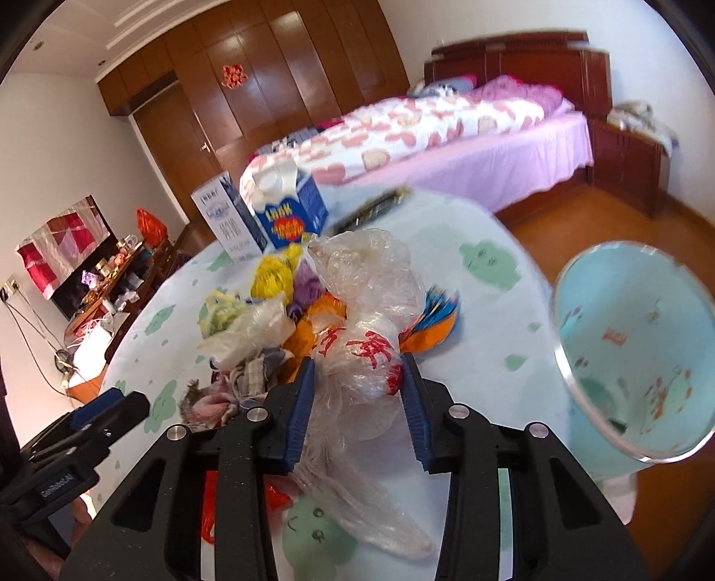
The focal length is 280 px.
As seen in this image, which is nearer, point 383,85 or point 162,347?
point 162,347

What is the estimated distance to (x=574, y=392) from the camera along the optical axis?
0.121 metres

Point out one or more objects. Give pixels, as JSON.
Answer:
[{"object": "light blue trash bin", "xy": [635, 349]}]

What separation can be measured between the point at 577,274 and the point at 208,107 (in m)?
3.556

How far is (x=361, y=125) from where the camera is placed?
1.222 metres

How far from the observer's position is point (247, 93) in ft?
7.880

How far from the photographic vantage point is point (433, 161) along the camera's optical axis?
35.77 inches

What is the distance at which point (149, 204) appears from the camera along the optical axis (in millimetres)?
2629

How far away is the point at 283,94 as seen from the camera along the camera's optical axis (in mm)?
2562

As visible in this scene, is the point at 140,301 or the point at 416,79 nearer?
the point at 140,301

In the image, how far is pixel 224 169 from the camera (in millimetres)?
2865

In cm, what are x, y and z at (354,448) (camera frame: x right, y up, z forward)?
(0.1, -8.9, 14.2)

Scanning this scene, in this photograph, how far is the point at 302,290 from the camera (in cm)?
22.8

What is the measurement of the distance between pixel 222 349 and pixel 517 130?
1.380m

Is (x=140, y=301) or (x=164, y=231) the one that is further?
(x=164, y=231)

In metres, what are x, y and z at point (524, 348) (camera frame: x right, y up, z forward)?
(0.107, -0.035, 0.147)

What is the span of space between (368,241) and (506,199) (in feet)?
4.012

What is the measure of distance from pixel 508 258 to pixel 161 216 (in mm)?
3849
